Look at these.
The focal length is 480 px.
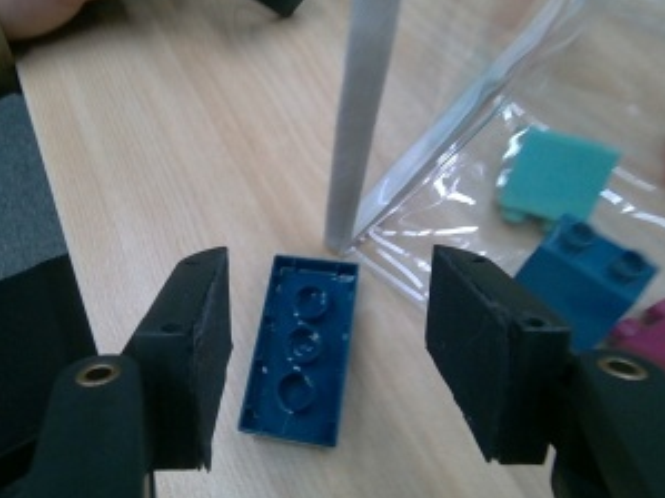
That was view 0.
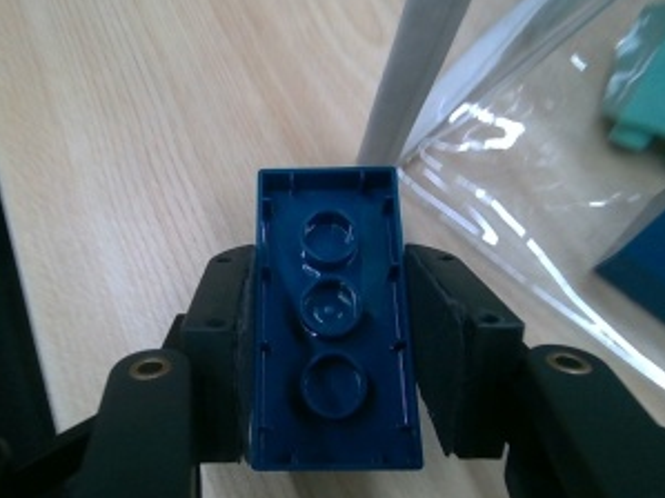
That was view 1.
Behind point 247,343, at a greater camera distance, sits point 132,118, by 6 cm.
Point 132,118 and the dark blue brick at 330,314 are 10 cm apart.
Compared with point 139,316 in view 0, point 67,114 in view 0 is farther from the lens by 5 cm.
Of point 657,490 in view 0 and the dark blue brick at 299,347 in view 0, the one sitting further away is the dark blue brick at 299,347 in view 0.
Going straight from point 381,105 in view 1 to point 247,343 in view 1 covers 6 cm.
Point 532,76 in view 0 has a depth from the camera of 24 cm.
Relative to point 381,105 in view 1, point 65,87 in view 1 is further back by 4 cm.
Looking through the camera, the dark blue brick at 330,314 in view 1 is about 9 cm away.
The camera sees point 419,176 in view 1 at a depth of 14 cm.
